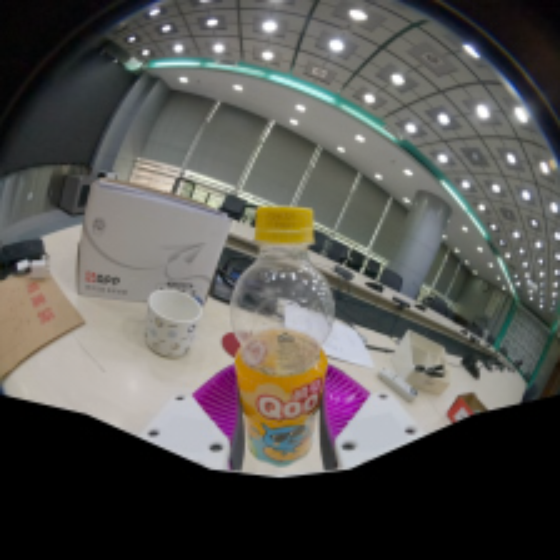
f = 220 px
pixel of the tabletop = [126, 376]
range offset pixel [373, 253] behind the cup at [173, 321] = 6044 millimeters.
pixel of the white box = [156, 238]
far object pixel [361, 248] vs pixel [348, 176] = Pixel [361, 248].
